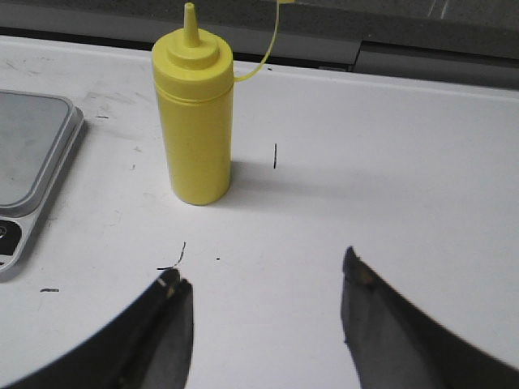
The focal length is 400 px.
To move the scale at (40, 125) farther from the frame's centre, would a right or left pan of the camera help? right
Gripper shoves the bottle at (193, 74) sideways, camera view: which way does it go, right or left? left
